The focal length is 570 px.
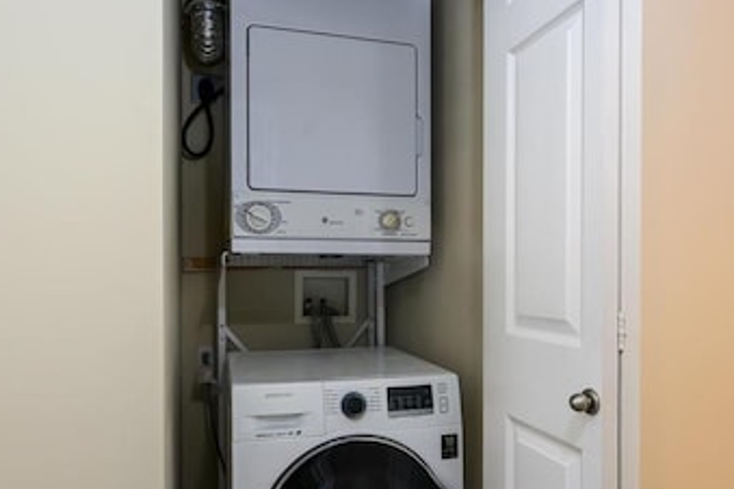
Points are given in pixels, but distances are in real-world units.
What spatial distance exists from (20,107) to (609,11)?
101cm

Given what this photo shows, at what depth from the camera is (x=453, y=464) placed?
4.86ft

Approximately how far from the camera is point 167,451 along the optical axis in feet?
3.77

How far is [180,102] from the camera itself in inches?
81.2

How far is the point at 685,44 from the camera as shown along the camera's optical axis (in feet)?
4.68

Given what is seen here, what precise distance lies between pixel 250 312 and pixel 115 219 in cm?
118

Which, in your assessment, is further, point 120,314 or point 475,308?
point 475,308

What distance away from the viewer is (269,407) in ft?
4.49

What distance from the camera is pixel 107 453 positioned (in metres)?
1.00

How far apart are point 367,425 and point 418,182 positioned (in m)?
0.74

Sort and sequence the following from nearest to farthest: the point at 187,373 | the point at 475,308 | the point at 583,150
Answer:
the point at 583,150
the point at 475,308
the point at 187,373

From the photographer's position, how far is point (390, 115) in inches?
68.0

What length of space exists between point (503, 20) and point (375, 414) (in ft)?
3.22

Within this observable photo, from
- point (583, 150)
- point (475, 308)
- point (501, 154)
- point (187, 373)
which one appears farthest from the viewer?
point (187, 373)

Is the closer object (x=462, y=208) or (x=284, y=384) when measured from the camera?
(x=284, y=384)

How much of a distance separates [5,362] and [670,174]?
4.84 ft

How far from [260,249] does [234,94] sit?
17.3 inches

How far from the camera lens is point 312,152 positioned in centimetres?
165

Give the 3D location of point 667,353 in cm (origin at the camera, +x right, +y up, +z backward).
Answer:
(73, -27, -138)

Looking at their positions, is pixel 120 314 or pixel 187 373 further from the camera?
pixel 187 373

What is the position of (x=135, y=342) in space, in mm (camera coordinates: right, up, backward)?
(-431, -186, -1033)

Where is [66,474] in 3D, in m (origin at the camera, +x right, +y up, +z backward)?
(-0.54, -0.42, -0.98)

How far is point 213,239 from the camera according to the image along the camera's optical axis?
2178 millimetres
